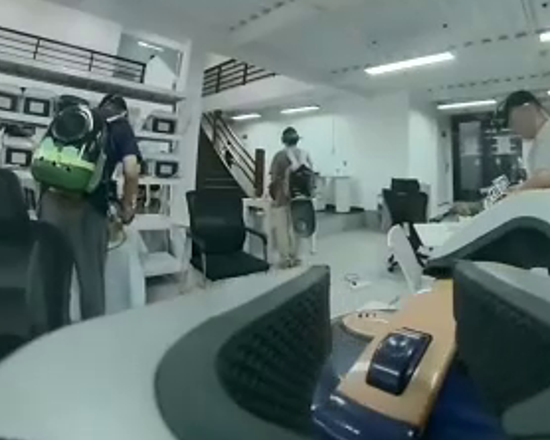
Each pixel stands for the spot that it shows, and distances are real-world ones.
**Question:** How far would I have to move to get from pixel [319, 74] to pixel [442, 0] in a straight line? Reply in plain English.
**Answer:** I get 2.43 m.

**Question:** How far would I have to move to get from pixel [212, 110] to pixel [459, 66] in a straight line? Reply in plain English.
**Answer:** I get 4.70 m.

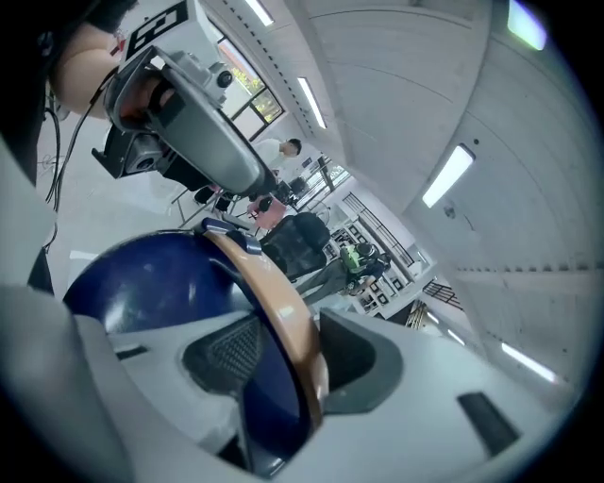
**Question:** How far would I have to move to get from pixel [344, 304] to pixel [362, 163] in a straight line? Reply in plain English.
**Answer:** I get 3.04 m.

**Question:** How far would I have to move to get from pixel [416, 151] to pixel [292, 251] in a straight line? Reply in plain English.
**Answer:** I get 2.13 m.

